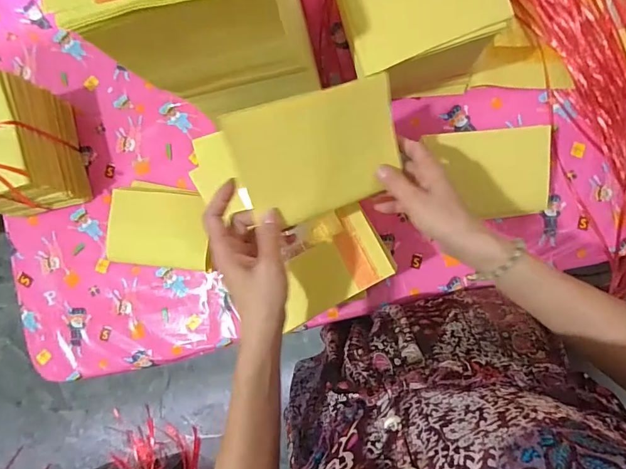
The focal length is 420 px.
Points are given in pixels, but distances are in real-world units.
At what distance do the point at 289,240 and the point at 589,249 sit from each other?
0.45 meters

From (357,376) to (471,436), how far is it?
21.0 centimetres

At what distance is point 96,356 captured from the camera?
678 millimetres

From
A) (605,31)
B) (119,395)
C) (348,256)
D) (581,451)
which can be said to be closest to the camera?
(581,451)

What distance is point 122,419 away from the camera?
4.710ft

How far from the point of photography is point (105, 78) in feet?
2.26

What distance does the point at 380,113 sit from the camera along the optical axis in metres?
0.40

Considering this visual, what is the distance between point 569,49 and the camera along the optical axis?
0.56m

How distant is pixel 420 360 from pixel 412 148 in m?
0.22

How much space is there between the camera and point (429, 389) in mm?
311

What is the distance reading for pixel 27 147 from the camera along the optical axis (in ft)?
1.88

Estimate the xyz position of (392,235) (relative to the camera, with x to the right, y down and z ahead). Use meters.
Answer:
(0.122, 0.001, 0.618)

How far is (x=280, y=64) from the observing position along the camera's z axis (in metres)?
0.46

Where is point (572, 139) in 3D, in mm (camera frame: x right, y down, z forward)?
(383, -140, 583)

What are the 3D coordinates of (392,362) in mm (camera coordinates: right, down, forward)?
(83, 131, 423)

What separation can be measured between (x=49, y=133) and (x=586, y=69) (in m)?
0.77

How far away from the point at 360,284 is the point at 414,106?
0.31 meters

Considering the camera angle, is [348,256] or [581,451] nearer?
[581,451]

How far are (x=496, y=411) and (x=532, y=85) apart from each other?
53.0 centimetres

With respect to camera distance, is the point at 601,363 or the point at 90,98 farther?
the point at 90,98

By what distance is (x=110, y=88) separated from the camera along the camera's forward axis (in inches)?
27.02

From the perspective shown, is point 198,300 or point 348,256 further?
point 198,300

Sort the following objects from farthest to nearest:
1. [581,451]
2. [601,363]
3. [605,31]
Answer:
[605,31]
[601,363]
[581,451]
